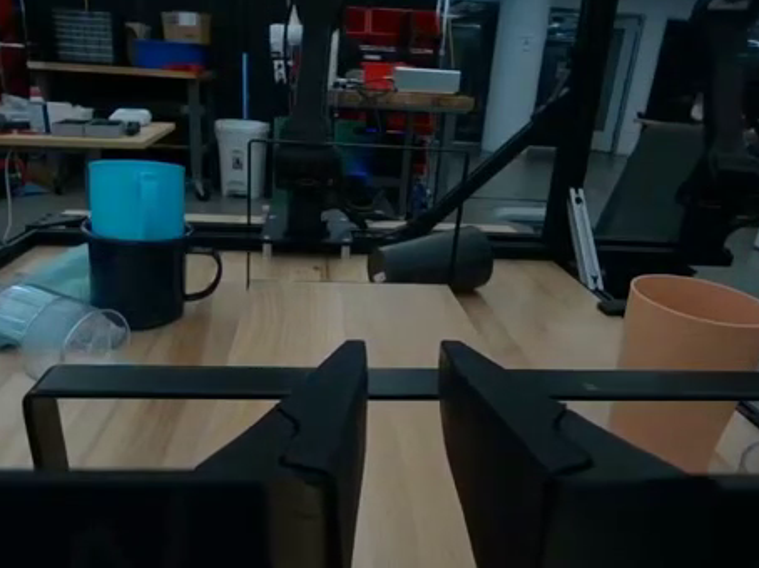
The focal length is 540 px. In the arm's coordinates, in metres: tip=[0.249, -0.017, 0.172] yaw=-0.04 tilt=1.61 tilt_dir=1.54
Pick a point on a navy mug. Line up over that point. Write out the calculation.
Navy mug: at (144, 273)
Where the gripper would land: below the picture
Error right in the picture ≈ -0.207 m
Error up in the picture ≈ 0.372 m
Picture right, in the arm's axes = (cos(yaw), sin(yaw)) = (cos(-0.04), sin(-0.04)) = (0.999, -0.040)
Picture up, in the arm's axes = (-sin(yaw), cos(yaw)) = (0.040, 0.999)
Move = error right × picture right + error up × picture up = -0.207 × (0.999, -0.040) + 0.372 × (0.040, 0.999) = (-0.192, 0.380) m
Target = tip + move = (0.249, -0.017) + (-0.192, 0.380) = (0.057, 0.363) m
Length of the move = √((-0.192)² + 0.380²) = 0.426 m
Lined up before the move (within 0.02 m)? 0.426 ≥ 0.02, so no
